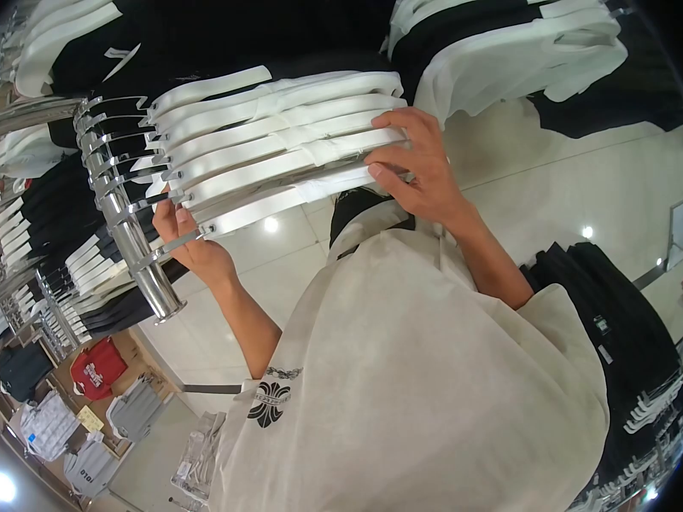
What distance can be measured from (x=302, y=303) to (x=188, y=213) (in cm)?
19.7

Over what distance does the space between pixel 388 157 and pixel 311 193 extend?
93 mm

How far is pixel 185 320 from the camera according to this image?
2091 millimetres

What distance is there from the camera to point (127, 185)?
35.5 centimetres

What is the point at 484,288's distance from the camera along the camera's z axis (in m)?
0.330

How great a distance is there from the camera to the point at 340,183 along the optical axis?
0.278 metres

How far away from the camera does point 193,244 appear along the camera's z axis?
0.795ft

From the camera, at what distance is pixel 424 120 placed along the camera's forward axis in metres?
0.257

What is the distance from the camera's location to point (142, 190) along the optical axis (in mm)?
360

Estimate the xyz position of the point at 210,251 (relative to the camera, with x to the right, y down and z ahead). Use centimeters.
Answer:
(-14.0, -0.6, 25.9)

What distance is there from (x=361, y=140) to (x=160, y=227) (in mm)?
241

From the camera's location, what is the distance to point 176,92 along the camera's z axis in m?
0.188

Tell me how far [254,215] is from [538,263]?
5.260 feet

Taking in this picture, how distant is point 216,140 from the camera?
0.742ft

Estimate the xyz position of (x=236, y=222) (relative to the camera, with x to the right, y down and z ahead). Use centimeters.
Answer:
(-10.2, -3.4, 24.3)

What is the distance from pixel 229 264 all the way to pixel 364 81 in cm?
26.6

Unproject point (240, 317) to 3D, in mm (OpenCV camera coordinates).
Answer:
(-131, 80, 319)
